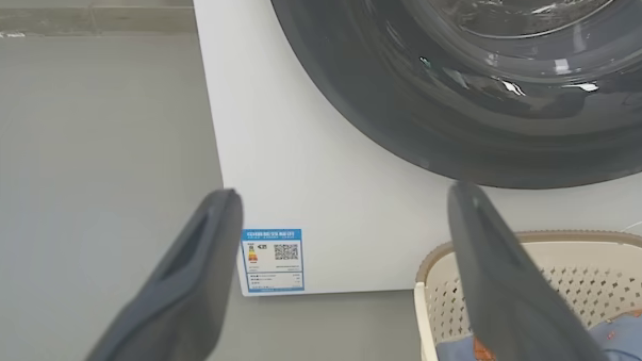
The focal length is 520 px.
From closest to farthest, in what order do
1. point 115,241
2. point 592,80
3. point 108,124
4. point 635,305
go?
point 592,80, point 635,305, point 115,241, point 108,124

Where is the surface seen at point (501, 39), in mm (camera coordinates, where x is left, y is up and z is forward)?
(-164, 125, 451)

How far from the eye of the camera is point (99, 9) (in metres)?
1.095

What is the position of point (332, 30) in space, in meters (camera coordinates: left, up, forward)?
(-0.009, 0.111, 0.379)

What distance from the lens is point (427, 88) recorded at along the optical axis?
0.418 meters

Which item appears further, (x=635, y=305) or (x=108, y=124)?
(x=108, y=124)

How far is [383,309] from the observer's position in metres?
0.637

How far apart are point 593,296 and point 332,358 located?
0.972ft

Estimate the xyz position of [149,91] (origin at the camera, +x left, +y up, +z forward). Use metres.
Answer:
(0.319, 0.167, 0.990)

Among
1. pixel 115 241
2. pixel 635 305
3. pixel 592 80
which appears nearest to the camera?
pixel 592 80

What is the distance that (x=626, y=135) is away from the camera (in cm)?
44.1

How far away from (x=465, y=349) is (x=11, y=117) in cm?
84.1

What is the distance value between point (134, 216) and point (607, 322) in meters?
0.595

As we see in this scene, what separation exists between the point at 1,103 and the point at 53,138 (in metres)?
0.174

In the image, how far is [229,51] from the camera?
1.360 feet

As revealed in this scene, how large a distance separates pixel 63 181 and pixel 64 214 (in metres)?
0.073

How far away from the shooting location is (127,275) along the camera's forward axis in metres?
0.673

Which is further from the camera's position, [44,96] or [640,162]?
[44,96]

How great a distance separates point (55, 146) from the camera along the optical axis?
0.871m

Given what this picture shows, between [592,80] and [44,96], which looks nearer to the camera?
[592,80]

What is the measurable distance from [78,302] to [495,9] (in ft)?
1.851

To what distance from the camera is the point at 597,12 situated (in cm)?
44.2

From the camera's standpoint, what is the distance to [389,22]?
394 millimetres
